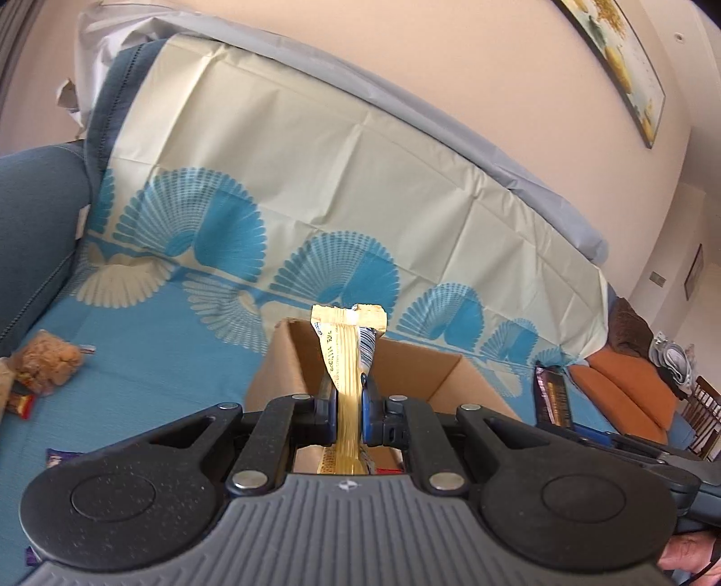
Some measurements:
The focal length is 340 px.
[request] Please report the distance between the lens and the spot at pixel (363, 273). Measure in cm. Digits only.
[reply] 66.7
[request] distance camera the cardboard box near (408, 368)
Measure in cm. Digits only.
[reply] 44.5
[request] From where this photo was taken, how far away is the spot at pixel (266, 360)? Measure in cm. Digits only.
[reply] 34.4
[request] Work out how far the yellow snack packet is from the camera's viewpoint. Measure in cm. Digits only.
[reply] 14.4
